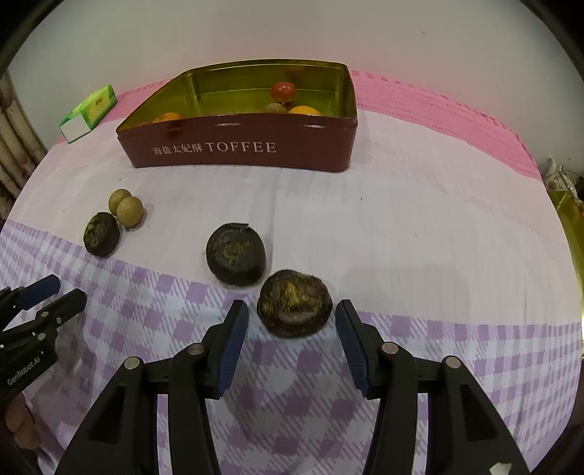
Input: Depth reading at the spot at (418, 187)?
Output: Roughly 17 cm
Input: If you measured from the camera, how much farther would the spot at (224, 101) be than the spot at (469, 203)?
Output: Roughly 9 cm
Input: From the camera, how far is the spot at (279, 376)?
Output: Roughly 11 cm
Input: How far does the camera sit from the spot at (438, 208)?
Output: Roughly 16 cm
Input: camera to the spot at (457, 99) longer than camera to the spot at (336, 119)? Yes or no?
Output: Yes
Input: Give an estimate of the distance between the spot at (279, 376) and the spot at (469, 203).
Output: Roughly 22 cm
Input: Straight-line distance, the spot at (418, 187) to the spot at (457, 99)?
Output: Roughly 33 cm
